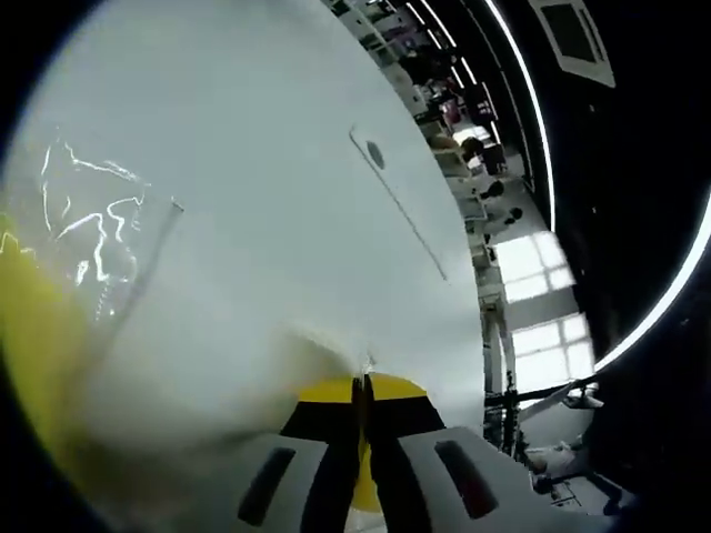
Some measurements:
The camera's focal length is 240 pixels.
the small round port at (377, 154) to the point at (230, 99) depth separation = 0.176 m
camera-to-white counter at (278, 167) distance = 0.132 m
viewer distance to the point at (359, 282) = 0.176 m
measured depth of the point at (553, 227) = 4.019 m
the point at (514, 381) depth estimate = 3.416 m
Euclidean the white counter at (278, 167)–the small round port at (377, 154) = 0.183 m
